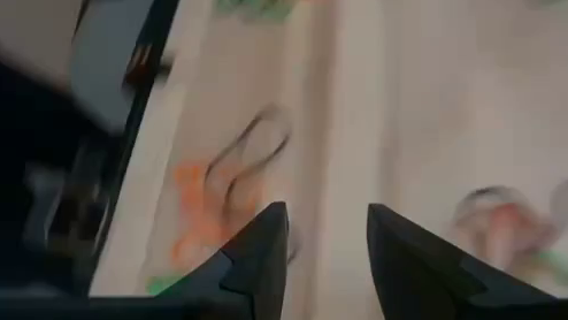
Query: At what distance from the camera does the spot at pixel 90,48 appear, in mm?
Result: 1917 mm
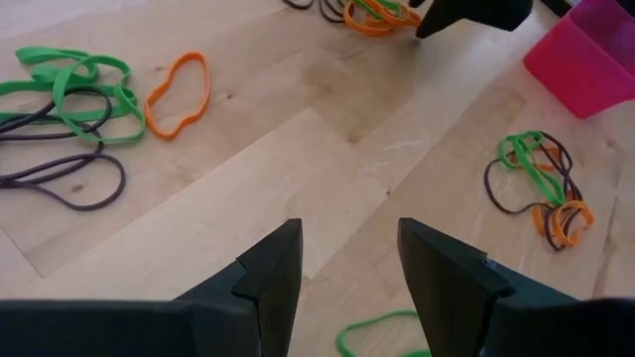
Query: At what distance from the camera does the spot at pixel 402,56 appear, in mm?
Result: 331 mm
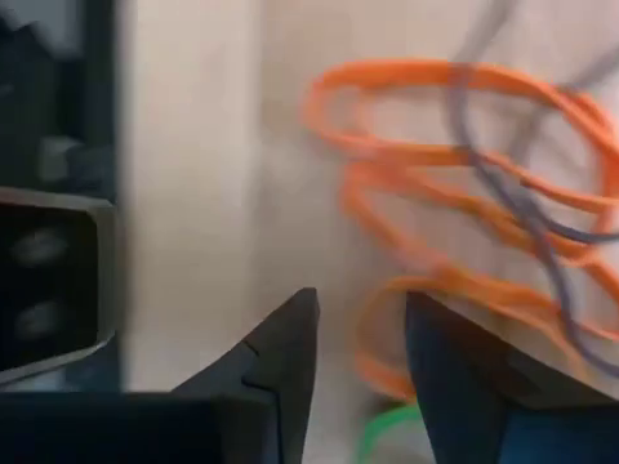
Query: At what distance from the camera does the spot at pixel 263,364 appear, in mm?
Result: 66 mm
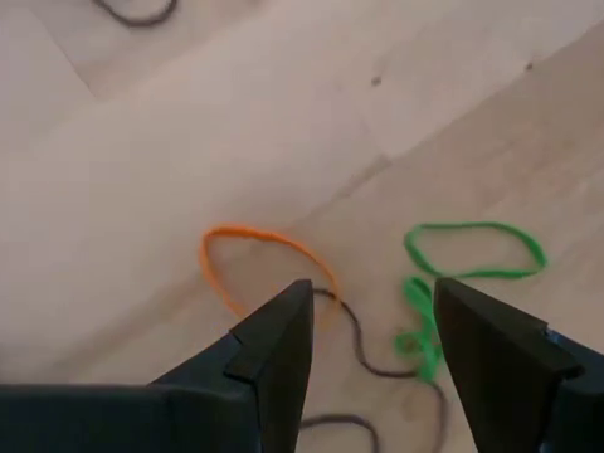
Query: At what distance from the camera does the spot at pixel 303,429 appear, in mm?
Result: 199 mm
